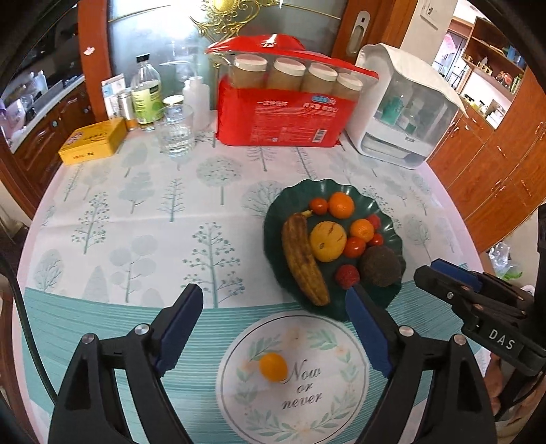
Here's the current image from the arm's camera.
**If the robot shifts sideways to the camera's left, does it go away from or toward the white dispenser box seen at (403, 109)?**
away from

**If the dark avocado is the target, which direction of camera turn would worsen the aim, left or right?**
left

